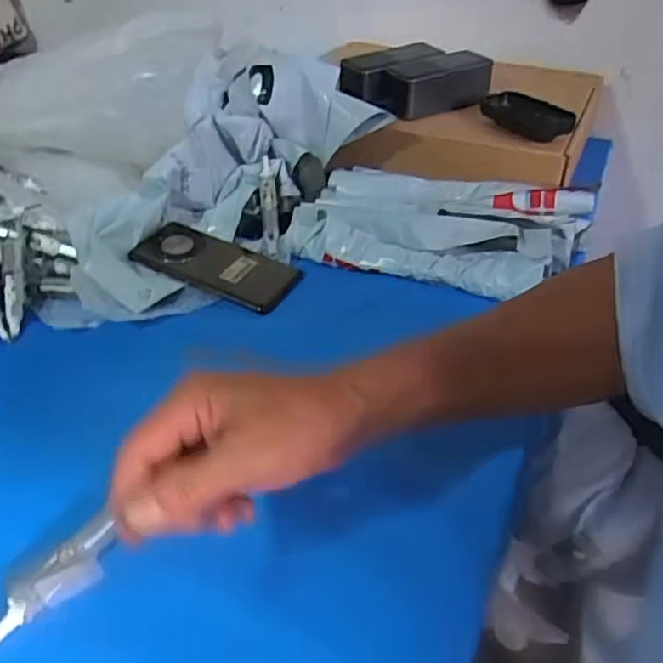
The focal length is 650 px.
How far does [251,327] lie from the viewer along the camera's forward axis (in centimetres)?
60.4

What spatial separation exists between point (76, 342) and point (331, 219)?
0.27 meters

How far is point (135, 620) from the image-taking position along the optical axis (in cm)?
37.4

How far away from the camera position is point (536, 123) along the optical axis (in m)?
0.70

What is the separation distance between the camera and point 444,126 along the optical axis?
28.45 inches

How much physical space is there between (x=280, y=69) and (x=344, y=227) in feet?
0.64

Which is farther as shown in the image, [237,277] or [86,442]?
[237,277]

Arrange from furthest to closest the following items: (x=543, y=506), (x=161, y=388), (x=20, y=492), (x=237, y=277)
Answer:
(x=543, y=506), (x=237, y=277), (x=161, y=388), (x=20, y=492)

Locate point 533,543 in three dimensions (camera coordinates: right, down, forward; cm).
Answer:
(30.9, 32.4, 98.8)

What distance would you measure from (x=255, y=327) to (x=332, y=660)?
314 mm

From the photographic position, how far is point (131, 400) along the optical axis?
0.54 m

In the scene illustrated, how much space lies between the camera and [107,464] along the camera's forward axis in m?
0.48

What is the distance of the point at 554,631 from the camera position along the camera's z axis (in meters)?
0.92

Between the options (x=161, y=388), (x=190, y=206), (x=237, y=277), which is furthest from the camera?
(x=190, y=206)

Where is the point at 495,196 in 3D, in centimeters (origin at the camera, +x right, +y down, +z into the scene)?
(16.9, -13.9, 66.5)

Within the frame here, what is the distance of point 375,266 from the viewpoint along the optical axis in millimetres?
641

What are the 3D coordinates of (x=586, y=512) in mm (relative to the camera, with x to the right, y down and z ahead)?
(391, 279, 991)

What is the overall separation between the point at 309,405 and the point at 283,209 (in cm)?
43.9

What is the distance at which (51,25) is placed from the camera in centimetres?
113.0

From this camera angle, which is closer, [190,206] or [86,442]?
[86,442]

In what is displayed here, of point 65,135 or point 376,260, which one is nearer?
point 376,260

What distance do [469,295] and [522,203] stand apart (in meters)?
0.13

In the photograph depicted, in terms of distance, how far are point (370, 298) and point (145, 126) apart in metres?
0.39
